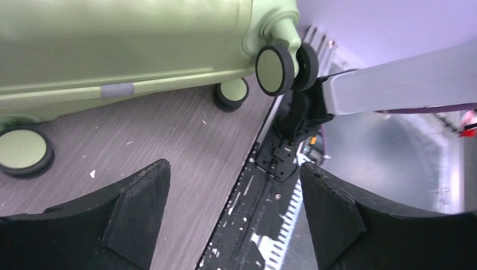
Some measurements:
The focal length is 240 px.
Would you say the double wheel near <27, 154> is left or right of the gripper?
left
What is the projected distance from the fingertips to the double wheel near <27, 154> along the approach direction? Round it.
about 8 centimeters
